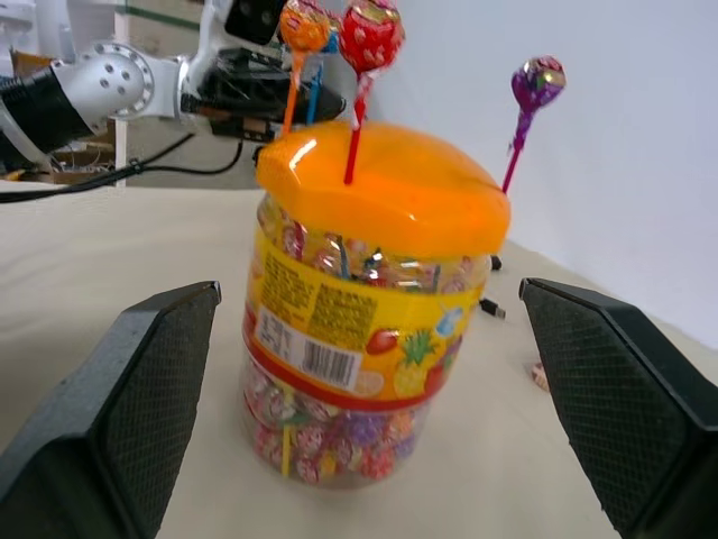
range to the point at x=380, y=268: 21 cm
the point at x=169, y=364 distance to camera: 7 cm
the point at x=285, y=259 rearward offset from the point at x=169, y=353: 14 cm
